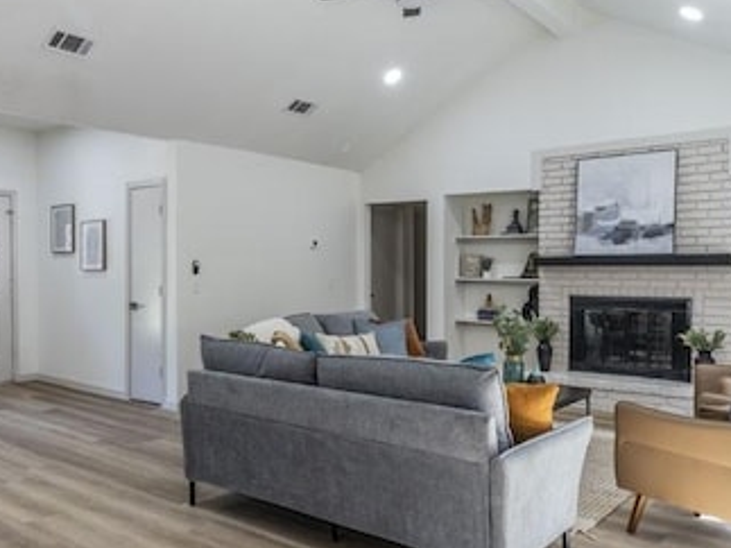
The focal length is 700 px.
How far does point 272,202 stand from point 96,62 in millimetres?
2720

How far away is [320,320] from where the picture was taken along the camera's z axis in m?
5.88

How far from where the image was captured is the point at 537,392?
311 cm

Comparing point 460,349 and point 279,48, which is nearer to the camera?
point 279,48

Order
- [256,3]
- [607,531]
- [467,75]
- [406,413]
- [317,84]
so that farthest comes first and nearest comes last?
[467,75] → [317,84] → [256,3] → [607,531] → [406,413]

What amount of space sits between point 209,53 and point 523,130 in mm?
3494

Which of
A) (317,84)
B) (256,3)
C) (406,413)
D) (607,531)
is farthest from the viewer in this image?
(317,84)

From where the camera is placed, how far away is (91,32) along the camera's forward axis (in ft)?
14.3

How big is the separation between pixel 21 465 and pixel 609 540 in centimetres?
344

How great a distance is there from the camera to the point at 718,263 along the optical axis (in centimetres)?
637

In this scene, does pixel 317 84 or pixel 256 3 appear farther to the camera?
pixel 317 84

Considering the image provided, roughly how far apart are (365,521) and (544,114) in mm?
5170

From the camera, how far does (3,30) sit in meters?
4.02

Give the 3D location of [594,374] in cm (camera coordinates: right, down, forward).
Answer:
(203, 93, 693)

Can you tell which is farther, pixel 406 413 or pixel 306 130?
pixel 306 130

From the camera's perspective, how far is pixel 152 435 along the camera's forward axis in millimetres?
5182

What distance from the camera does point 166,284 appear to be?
6.08m

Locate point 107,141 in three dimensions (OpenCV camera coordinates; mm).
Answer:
(-2581, -1328, 6647)

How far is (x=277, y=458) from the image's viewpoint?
3.35 metres

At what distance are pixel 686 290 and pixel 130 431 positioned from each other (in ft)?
15.8

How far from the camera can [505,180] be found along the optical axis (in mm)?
7408

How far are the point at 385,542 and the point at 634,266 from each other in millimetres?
4181

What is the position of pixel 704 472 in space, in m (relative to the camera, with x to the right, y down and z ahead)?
(1.40, 0.84, 3.29)
